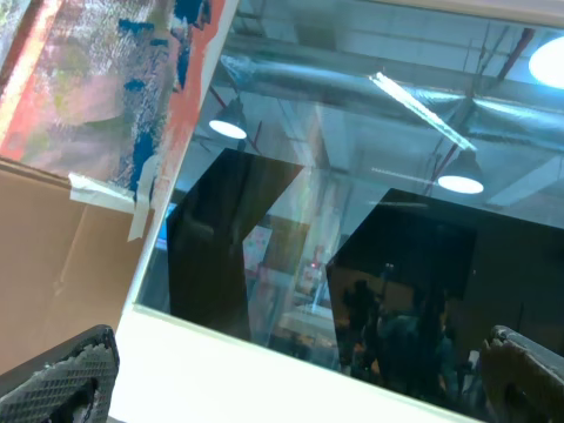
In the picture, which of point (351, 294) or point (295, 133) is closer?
point (351, 294)

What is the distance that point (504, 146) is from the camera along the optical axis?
852mm

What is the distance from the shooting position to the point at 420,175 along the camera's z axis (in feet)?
2.862

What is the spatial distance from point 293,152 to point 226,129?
188mm

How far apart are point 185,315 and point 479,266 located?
0.680m

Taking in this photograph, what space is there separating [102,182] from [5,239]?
0.671 feet

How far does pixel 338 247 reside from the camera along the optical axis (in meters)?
0.875

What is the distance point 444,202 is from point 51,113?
0.778 m

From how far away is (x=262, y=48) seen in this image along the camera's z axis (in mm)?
1014

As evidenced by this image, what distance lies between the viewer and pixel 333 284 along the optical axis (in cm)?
86.0

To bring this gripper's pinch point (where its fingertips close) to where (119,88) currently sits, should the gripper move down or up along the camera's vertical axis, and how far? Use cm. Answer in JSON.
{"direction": "up", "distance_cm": 26.2}

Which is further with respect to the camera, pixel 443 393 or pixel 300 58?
pixel 300 58

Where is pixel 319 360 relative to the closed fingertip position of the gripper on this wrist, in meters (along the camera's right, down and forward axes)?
(0.079, 0.292, 0.738)

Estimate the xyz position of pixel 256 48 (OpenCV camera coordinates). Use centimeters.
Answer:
(-6.6, -43.3, 101.7)

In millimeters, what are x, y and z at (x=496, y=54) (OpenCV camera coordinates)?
(520, -380, 899)

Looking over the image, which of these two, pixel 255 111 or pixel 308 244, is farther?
pixel 255 111

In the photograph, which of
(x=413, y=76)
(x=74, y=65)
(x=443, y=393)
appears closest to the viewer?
(x=74, y=65)

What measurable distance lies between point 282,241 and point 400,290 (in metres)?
0.288

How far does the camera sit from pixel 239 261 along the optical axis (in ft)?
3.012

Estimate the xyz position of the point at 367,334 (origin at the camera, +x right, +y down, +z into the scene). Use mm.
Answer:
(186, 267, 823)

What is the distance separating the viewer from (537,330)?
75.9 centimetres

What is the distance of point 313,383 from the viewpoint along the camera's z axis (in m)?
0.785

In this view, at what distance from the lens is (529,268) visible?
787mm

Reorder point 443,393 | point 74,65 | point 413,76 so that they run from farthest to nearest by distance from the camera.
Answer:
1. point 413,76
2. point 443,393
3. point 74,65

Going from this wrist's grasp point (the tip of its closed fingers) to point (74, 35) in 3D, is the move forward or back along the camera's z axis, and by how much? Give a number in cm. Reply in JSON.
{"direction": "forward", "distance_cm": 50.7}

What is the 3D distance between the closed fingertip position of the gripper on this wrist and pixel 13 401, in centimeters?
5.6

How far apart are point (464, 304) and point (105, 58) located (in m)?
0.846
